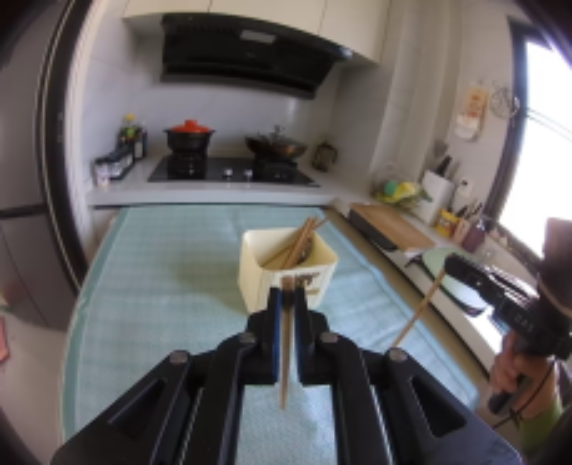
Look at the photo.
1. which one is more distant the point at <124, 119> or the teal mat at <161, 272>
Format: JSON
{"answer": "point at <124, 119>"}
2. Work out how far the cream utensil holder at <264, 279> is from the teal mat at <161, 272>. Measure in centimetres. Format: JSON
{"answer_cm": 26.8}
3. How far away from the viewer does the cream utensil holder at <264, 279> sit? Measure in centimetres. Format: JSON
{"answer_cm": 35.2}
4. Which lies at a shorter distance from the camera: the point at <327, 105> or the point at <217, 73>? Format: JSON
{"answer": "point at <217, 73>"}
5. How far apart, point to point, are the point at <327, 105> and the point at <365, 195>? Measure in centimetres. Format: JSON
{"answer_cm": 69.1}
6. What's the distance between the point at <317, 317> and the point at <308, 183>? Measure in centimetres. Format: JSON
{"answer_cm": 96.5}
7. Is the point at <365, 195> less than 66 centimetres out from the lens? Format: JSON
{"answer": false}
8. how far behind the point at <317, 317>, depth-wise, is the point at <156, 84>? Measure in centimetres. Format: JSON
{"answer_cm": 75.1}
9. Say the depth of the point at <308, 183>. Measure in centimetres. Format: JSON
{"answer_cm": 101.0}
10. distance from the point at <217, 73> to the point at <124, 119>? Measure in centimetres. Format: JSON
{"answer_cm": 54.8}
